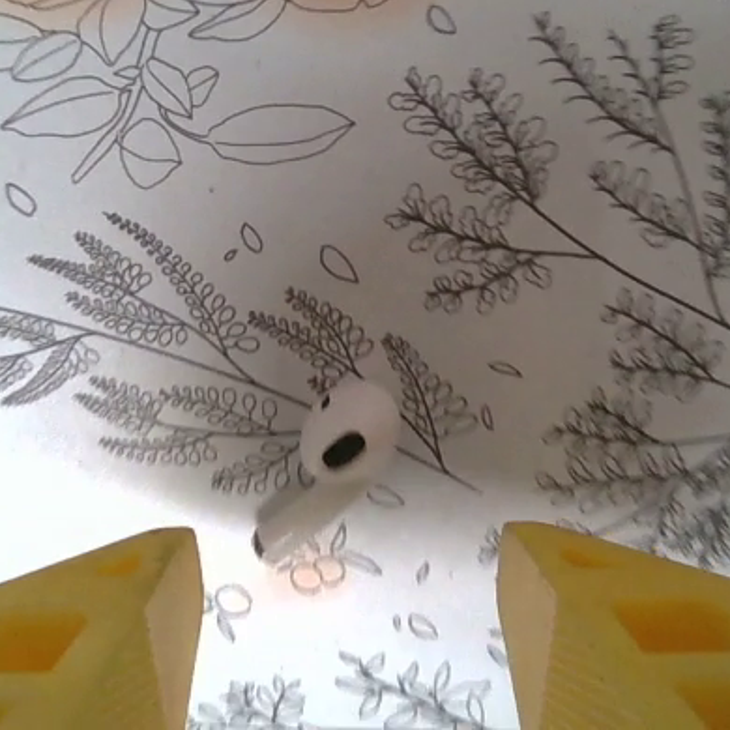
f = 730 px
Q: Tell me the along-axis distance from the gripper's tips to the single white earbud @ (341, 440).
A: about 2.2 cm
Q: Report the horizontal and vertical correction that brings the gripper in line with the single white earbud @ (341, 440).
A: 0.1 cm to the left / 0.2 cm up
